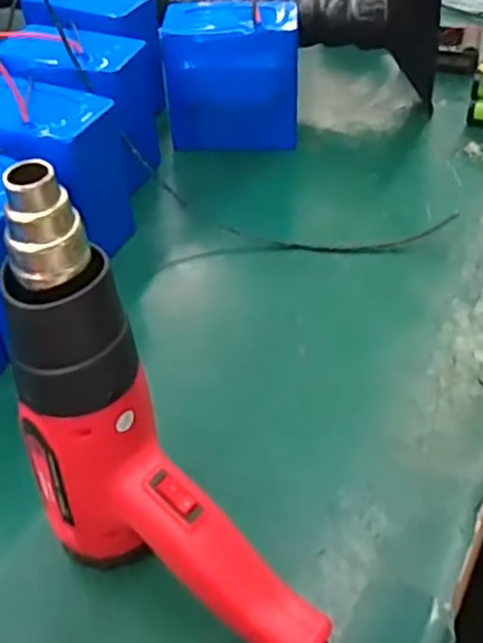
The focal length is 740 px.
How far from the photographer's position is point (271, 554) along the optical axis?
0.49m

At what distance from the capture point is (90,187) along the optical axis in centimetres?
62.7

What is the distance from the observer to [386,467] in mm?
535

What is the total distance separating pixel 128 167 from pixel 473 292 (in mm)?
328

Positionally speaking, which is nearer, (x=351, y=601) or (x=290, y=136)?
(x=351, y=601)

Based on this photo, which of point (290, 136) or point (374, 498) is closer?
point (374, 498)

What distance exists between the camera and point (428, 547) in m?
0.49

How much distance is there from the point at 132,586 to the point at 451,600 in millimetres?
194

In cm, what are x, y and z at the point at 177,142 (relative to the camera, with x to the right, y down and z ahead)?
(-7.1, -19.8, 79.9)

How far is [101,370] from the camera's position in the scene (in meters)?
0.38

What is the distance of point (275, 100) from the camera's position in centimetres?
75.8

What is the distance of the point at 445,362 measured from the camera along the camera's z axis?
0.59 meters

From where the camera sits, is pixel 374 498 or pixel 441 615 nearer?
pixel 441 615

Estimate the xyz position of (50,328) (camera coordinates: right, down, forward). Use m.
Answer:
(-0.093, 0.003, 0.366)

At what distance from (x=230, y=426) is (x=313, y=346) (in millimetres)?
102

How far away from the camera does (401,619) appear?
45.7cm

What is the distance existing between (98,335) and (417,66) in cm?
58.1

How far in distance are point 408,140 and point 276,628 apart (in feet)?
1.89

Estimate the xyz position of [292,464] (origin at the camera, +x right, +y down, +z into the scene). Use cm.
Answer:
(3.6, 9.8, 53.9)

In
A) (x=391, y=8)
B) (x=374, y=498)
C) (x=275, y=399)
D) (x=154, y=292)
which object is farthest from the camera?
(x=391, y=8)

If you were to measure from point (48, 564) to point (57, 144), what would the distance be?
0.30m

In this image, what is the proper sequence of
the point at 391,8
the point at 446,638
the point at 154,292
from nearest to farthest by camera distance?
1. the point at 446,638
2. the point at 154,292
3. the point at 391,8

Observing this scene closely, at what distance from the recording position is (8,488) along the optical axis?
54.0 centimetres
